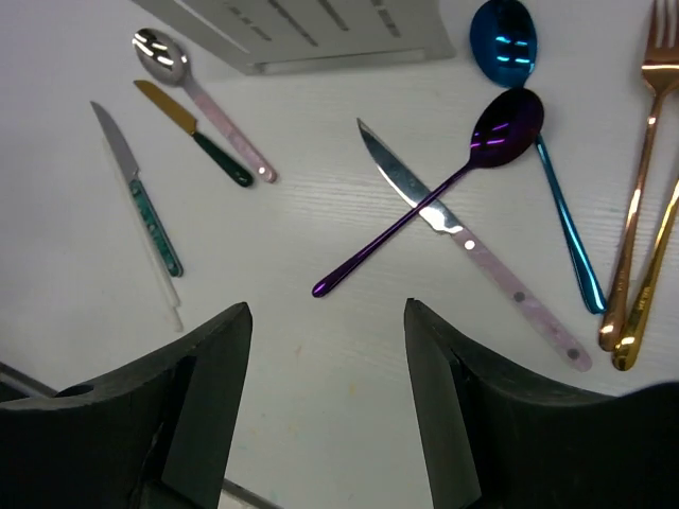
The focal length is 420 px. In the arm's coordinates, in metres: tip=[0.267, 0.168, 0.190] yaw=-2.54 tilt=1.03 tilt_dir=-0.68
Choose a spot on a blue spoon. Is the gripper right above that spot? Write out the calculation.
Blue spoon: at (503, 37)
Where the gripper would land: (436, 301)
Error right in the picture ≈ 0.055 m
Error up in the picture ≈ 0.167 m
Picture right, in the arm's axes = (cos(yaw), sin(yaw)) = (cos(-2.54), sin(-2.54)) = (-0.824, -0.566)
Picture up, in the arm's axes = (-sin(yaw), cos(yaw)) = (0.566, -0.824)
Move = error right × picture right + error up × picture up = 0.055 × (-0.824, -0.566) + 0.167 × (0.566, -0.824) = (0.049, -0.169) m
New position = tip + move = (0.267, 0.168) + (0.049, -0.169) = (0.316, -0.001) m
Distance to move = √(0.049² + (-0.169)²) = 0.176 m
Lined up (within 0.02 m)? 0.176 ≥ 0.02, so no
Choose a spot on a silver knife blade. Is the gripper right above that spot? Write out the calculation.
Silver knife blade: at (123, 156)
Where the gripper would land: (436, 301)
Error right in the picture ≈ -0.320 m
Error up in the picture ≈ 0.152 m
Picture right, in the arm's axes = (cos(yaw), sin(yaw)) = (cos(-2.54), sin(-2.54)) = (-0.824, -0.566)
Picture up, in the arm's axes = (-sin(yaw), cos(yaw)) = (0.566, -0.824)
Move = error right × picture right + error up × picture up = -0.320 × (-0.824, -0.566) + 0.152 × (0.566, -0.824) = (0.350, 0.056) m
New position = tip + move = (0.267, 0.168) + (0.350, 0.056) = (0.617, 0.224) m
Distance to move = √(0.350² + 0.056²) = 0.354 m
Lined up (within 0.02 m)? 0.354 ≥ 0.02, so no
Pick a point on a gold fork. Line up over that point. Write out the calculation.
Gold fork: at (661, 60)
Where the gripper would land: (436, 301)
Error right in the picture ≈ 0.136 m
Error up in the picture ≈ 0.135 m
Picture right, in the arm's axes = (cos(yaw), sin(yaw)) = (cos(-2.54), sin(-2.54)) = (-0.824, -0.566)
Picture up, in the arm's axes = (-sin(yaw), cos(yaw)) = (0.566, -0.824)
Move = error right × picture right + error up × picture up = 0.136 × (-0.824, -0.566) + 0.135 × (0.566, -0.824) = (-0.036, -0.188) m
New position = tip + move = (0.267, 0.168) + (-0.036, -0.188) = (0.231, -0.020) m
Distance to move = √((-0.036)² + (-0.188)²) = 0.191 m
Lined up already (within 0.02 m)? 0.191 ≥ 0.02, so no
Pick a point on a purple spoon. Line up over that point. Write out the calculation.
Purple spoon: at (507, 127)
Where the gripper would land: (436, 301)
Error right in the picture ≈ 0.054 m
Error up in the picture ≈ 0.107 m
Picture right, in the arm's axes = (cos(yaw), sin(yaw)) = (cos(-2.54), sin(-2.54)) = (-0.824, -0.566)
Picture up, in the arm's axes = (-sin(yaw), cos(yaw)) = (0.566, -0.824)
Move = error right × picture right + error up × picture up = 0.054 × (-0.824, -0.566) + 0.107 × (0.566, -0.824) = (0.016, -0.119) m
New position = tip + move = (0.267, 0.168) + (0.016, -0.119) = (0.283, 0.049) m
Distance to move = √(0.016² + (-0.119)²) = 0.120 m
Lined up already (within 0.02 m)? 0.120 ≥ 0.02, so no
